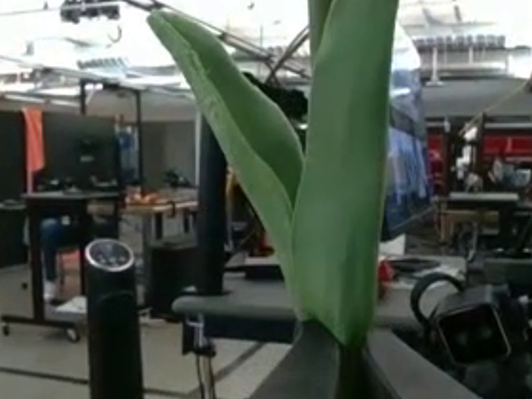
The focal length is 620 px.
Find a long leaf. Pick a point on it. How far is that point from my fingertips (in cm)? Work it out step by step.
Where the fingertips would meet: pixel (347, 351), depth ≈ 11.0 cm
Long leaf: pixel (337, 215), depth ≈ 10.0 cm
Forward = object depth − fingertip depth = 10.0 − 11.0 = -1.0 cm
Right of the fingertips ≈ -0.3 cm
Down from the fingertips ≈ -2.4 cm
Straight-line distance = √(forward² + right² + down²) = √((-1.0)² + (-0.3)² + (-2.4)²) = 2.6 cm
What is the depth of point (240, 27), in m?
4.873
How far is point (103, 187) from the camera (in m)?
4.277
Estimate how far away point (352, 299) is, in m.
0.101
